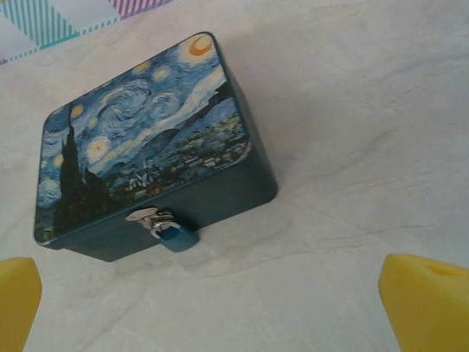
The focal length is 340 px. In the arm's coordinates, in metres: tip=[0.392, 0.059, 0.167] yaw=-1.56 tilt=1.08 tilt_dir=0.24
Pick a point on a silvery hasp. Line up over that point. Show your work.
Silvery hasp: at (144, 215)
Spot straight below the gripper: (307, 324)
Offset right in the image ≈ -0.087 m
Offset up in the image ≈ 0.065 m
Image right, in the arm's axes = (cos(yaw), sin(yaw)) = (cos(-1.56), sin(-1.56)) = (0.011, -1.000)
Image up, in the arm's axes = (-sin(yaw), cos(yaw)) = (1.000, 0.011)
Move = offset right * image right + offset up * image up = -0.087 * (0.011, -1.000) + 0.065 * (1.000, 0.011) = (0.064, 0.088) m
Target = tip + move = (0.392, 0.059) + (0.064, 0.088) = (0.456, 0.147) m
Distance to move = sqrt(0.064^2 + 0.088^2) = 0.109 m
Lined up already (within 0.02 m)? 0.109 >= 0.02, so no
